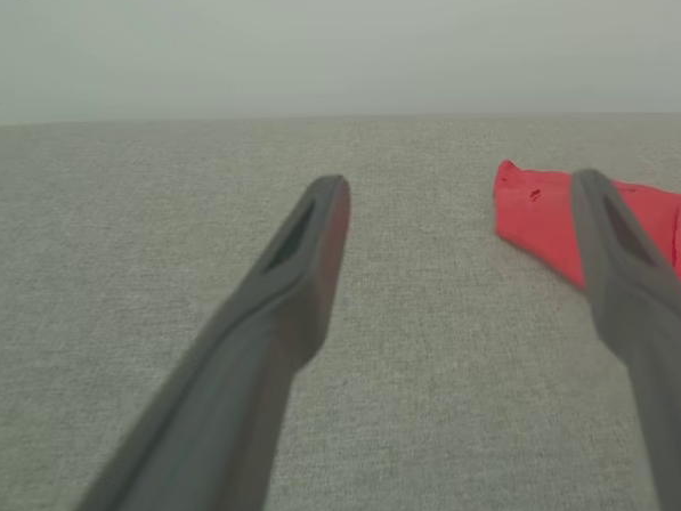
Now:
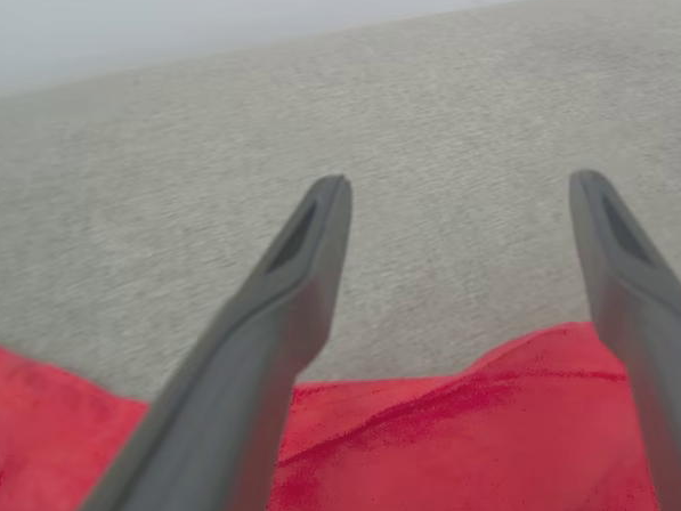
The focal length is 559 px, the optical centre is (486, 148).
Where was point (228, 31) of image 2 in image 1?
[483, 107]
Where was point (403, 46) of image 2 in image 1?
[647, 126]
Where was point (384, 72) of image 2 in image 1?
[636, 140]
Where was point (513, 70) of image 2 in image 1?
out of view
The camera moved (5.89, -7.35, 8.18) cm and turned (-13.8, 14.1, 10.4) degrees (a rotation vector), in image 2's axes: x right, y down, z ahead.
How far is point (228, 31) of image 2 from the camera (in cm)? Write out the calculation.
Same point in image 1: (483, 107)
Lens distortion: small
Corrected for the turn = (483, 107) rotated by (13.8, -14.1, -10.4) degrees = (318, -23)
Disparity in x = 318 − 228 = 90 px
Pixels from centre = 318 − 486 = -168 px
Depth = (focal length × move right − pixels from centre × move ahead) ÷ disparity = (559 × 5.89 − (-168) × 8.18) ÷ 90 = (3292.51 − (-1374.24)) ÷ 90 = 4666.75 ÷ 90 = 51.9 cm
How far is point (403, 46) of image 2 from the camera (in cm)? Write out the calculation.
Same point in image 1: (647, 126)
Lens distortion: small
Corrected for the turn = (647, 126) rotated by (13.8, -14.1, -10.4) degrees = (490, -26)
Disparity in x = 490 − 403 = 87 px
Pixels from centre = 490 − 486 = 4 px
Depth = (focal length × move right − pixels from centre × move ahead) ÷ disparity = (559 × 5.89 − 4 × 8.18) ÷ 87 = (3292.51 − 32.72) ÷ 87 = 3259.79 ÷ 87 = 37.5 cm
